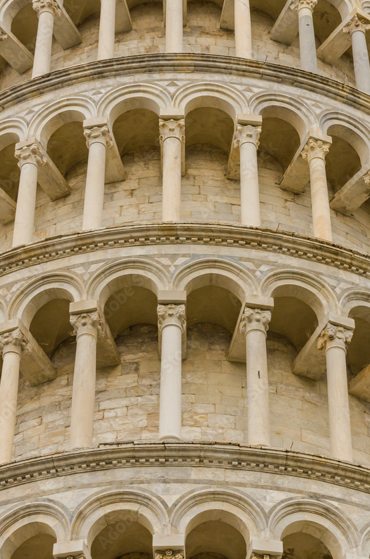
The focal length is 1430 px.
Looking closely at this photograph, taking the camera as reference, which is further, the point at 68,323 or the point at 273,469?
the point at 68,323

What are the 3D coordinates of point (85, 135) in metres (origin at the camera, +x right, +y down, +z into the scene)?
(-1.64, -2.38, 23.57)

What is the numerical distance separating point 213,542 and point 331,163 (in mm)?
8373

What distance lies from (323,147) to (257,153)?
4.05 feet

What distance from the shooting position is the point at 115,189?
24046 millimetres

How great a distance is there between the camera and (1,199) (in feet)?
80.6

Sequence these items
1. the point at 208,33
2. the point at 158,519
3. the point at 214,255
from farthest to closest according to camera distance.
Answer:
1. the point at 208,33
2. the point at 214,255
3. the point at 158,519

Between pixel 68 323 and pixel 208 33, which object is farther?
pixel 208 33

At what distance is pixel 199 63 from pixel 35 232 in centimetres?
398

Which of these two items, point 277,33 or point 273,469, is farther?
point 277,33

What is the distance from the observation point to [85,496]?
18168 mm

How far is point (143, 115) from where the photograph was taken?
2424 cm

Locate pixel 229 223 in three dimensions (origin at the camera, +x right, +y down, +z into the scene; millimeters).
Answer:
(660, -834, 21444)

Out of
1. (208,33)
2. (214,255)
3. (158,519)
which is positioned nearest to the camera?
(158,519)

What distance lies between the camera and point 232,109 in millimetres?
23787

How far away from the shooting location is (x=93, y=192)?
2248 centimetres

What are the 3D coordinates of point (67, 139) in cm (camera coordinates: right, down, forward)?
(-202, -239, 2454)

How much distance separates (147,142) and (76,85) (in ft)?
5.09

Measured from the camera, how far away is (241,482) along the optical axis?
18.3 m

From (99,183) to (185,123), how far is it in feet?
7.17

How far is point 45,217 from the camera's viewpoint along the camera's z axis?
2429cm

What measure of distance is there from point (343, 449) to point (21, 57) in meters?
11.7

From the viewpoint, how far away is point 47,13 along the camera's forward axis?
26.5 m
